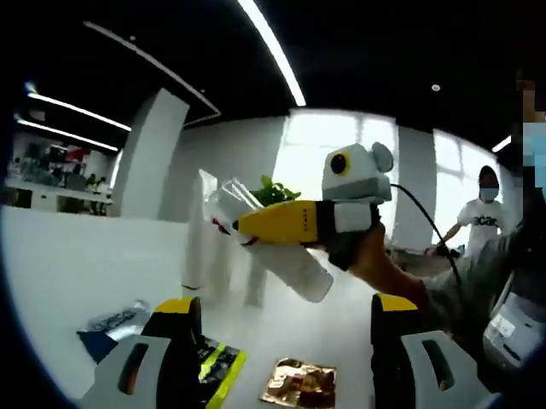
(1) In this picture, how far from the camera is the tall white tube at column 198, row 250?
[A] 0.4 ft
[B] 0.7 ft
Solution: [B] 0.7 ft
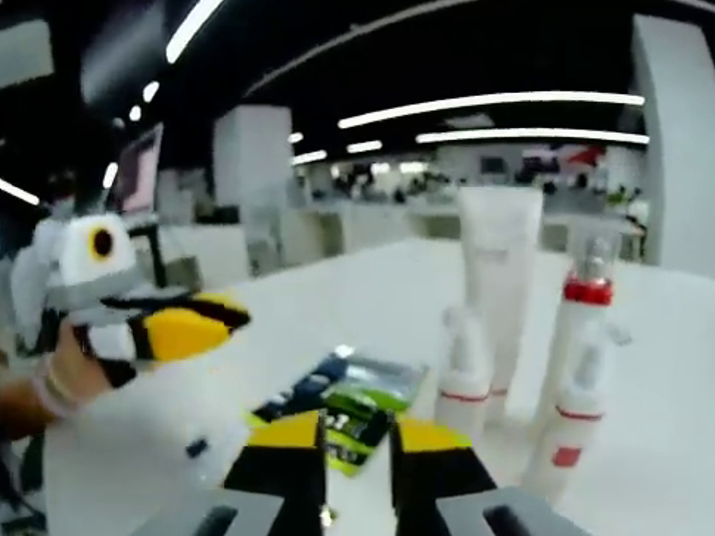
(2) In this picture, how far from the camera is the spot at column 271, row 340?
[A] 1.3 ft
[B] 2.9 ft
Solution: [A] 1.3 ft
